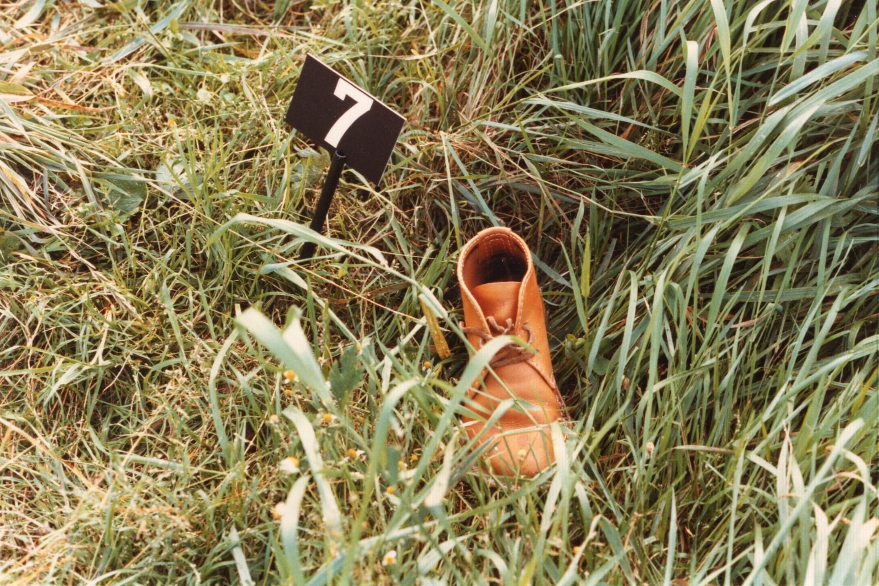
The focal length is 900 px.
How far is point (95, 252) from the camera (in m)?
1.049
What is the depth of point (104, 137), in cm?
109.8
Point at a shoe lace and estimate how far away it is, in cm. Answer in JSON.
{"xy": [507, 349], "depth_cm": 93.9}
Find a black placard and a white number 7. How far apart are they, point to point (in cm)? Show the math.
Black placard: pixel (344, 119), depth ≈ 89.9 cm
White number 7: pixel (350, 112), depth ≈ 89.5 cm
Difference across the image ≈ 0.8 cm
Depth difference = 89.9 - 89.5 = 0.4 cm
Distance = √(difference across the image² + depth difference²) = √(0.8² + 0.4²) = 0.9 cm
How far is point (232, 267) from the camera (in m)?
1.003
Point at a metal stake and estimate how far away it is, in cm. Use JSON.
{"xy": [323, 202], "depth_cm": 94.5}
